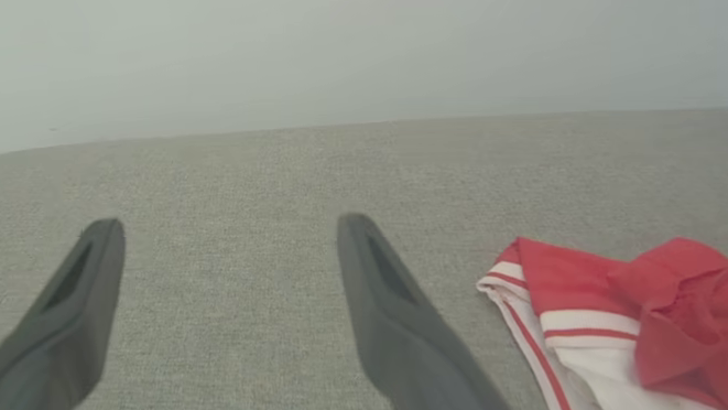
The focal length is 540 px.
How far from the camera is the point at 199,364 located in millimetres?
250

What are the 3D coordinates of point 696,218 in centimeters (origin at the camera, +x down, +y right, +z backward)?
(0.8, 19.0, -34.9)

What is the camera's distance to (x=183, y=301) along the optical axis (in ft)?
0.94

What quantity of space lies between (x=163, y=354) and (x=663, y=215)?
297 millimetres

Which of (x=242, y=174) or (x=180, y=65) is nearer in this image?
(x=242, y=174)

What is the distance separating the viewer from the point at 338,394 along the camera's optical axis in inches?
9.50

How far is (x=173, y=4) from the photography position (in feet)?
2.06

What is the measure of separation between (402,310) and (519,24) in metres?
0.66

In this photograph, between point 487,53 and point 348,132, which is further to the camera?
point 487,53

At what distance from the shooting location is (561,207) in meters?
0.36

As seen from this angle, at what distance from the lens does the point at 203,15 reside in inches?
25.07

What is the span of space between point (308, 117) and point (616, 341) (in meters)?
0.53

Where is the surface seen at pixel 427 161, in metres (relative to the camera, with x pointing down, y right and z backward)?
(-0.033, 0.047, -0.423)

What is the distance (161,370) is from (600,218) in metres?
0.27

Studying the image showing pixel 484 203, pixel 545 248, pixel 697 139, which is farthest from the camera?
pixel 697 139

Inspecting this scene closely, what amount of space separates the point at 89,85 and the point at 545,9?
1.905 ft

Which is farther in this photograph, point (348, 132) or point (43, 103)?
point (43, 103)

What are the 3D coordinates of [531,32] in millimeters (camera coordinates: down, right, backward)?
(-205, 195, -677)

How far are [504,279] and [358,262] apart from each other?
206 mm

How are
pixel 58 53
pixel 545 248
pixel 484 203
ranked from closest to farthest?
1. pixel 545 248
2. pixel 484 203
3. pixel 58 53

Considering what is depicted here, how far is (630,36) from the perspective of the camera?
68.9 cm

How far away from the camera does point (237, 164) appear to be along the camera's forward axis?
0.43 meters

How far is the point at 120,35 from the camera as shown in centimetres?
64.3
